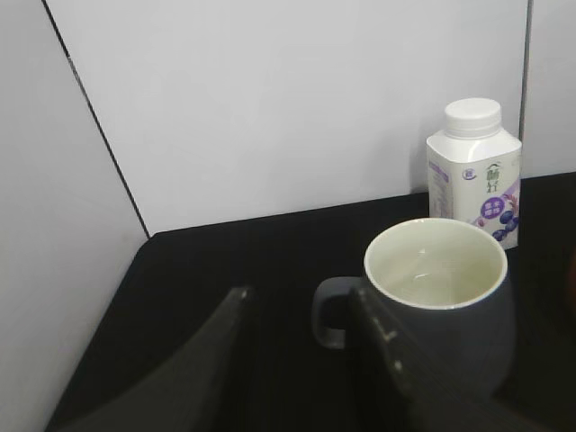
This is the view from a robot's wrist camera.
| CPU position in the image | no CPU in this image |
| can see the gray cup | yes |
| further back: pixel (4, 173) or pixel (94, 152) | pixel (94, 152) |
